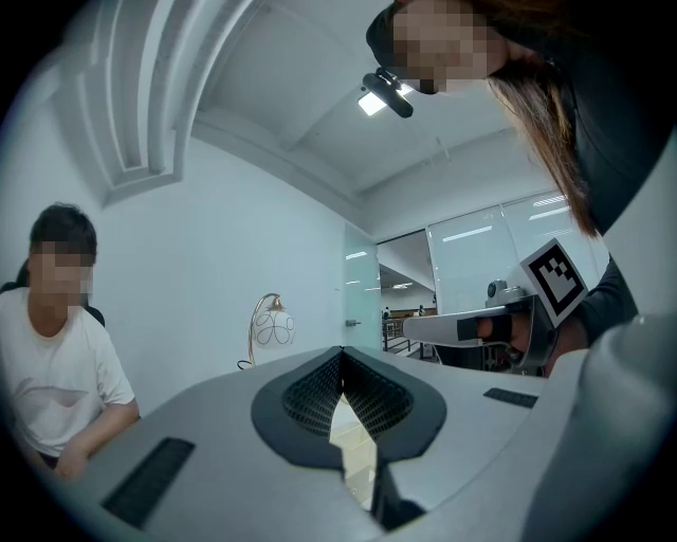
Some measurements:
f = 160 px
(1) If I'm looking through this camera, how far away is the point at (417,219)? Roughly is fine. Reply in plain English.
Solution: The camera is separated from the point at (417,219) by 2.3 m.
(2) If I'm looking through this camera, how far away is the point at (402,224)? Roughly is fine. Reply in plain English.
Solution: The camera is separated from the point at (402,224) by 2.5 m.
(3) If I'm looking through this camera, how far away is the point at (315,294)? Roughly is fine. Reply in plain English.
Solution: The camera is separated from the point at (315,294) by 1.6 m.
(4) If I'm looking through this camera, how far away is the point at (349,303)? Roughly is fine. Reply in plain English.
Solution: The camera is separated from the point at (349,303) by 2.0 m.
